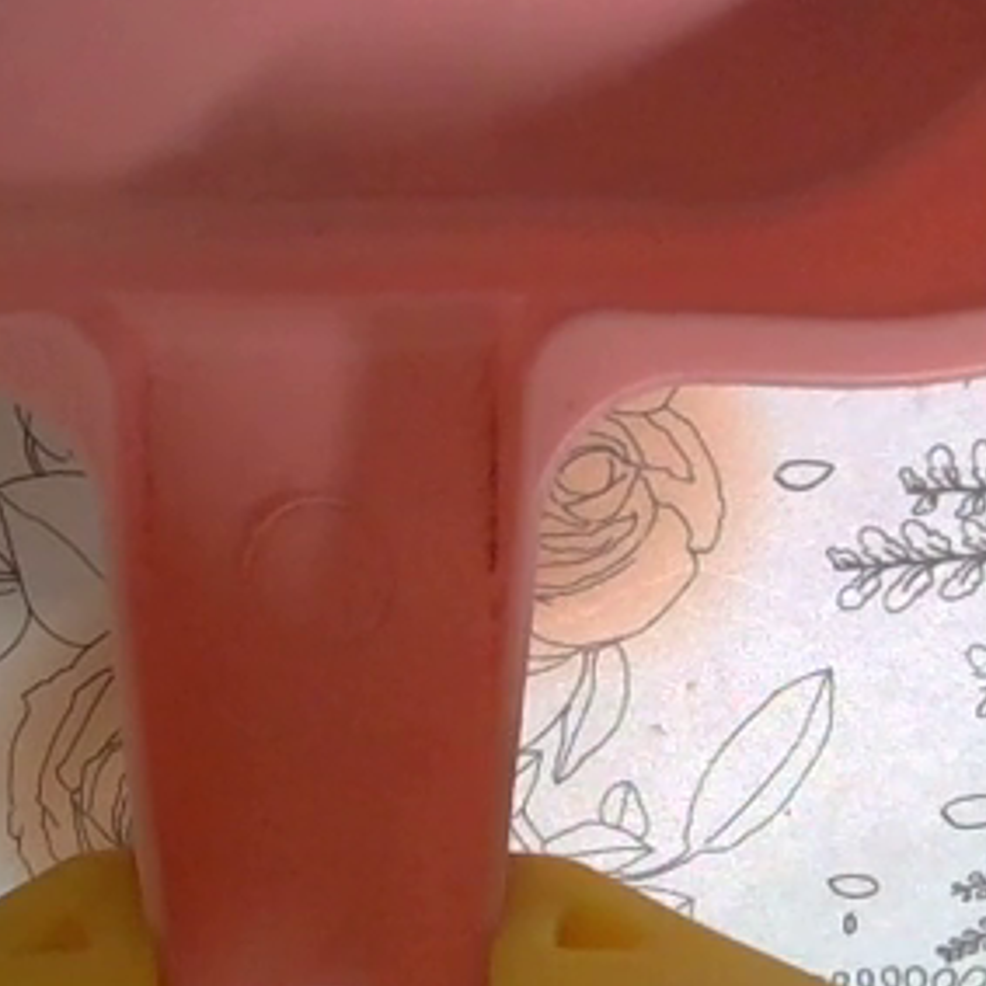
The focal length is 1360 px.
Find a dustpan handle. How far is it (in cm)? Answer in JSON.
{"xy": [322, 465], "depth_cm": 7.4}
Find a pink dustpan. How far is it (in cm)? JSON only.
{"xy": [311, 47], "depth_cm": 10.7}
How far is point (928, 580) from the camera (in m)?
0.117
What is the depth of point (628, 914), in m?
0.080
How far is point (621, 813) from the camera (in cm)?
12.3
